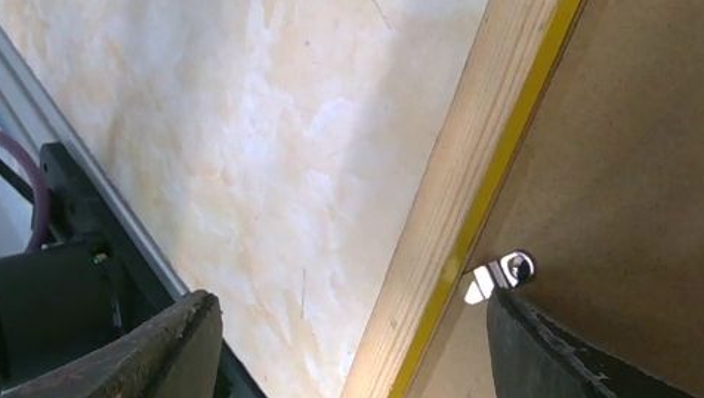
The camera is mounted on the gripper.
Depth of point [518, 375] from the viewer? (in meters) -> 0.122 meters from the camera.
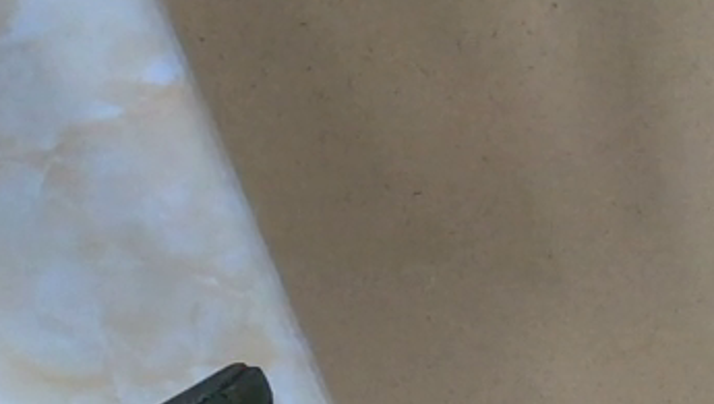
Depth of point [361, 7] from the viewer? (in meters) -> 0.187 meters from the camera.
